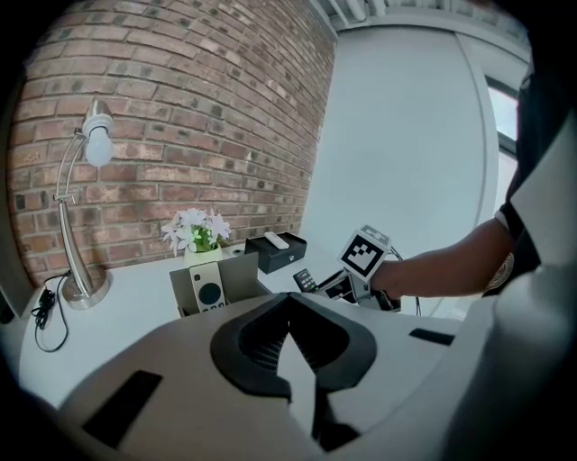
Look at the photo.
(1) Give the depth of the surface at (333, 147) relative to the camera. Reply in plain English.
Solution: From the viewpoint of this photo, the surface at (333, 147) is 81.9 cm away.
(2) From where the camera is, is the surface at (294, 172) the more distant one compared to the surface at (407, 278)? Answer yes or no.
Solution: yes
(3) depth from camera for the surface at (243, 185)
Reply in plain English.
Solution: The camera is separated from the surface at (243, 185) by 54.7 cm.
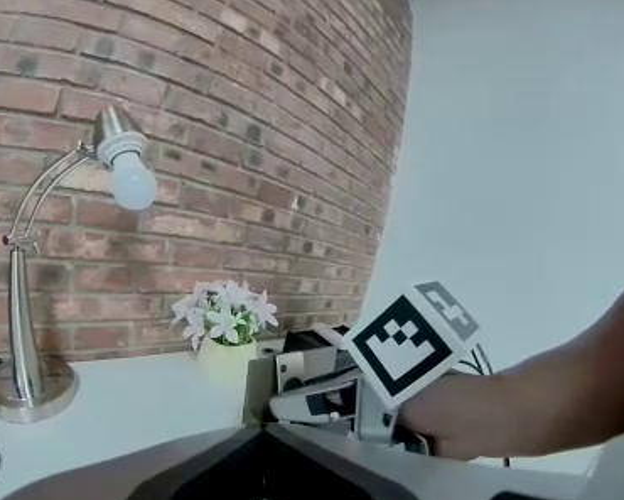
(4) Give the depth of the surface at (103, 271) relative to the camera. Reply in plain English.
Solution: From the viewpoint of this photo, the surface at (103, 271) is 36.3 cm away.
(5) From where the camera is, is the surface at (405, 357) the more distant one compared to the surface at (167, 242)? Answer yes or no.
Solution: no
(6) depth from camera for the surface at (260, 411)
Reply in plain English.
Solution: The camera is separated from the surface at (260, 411) by 24.9 cm.
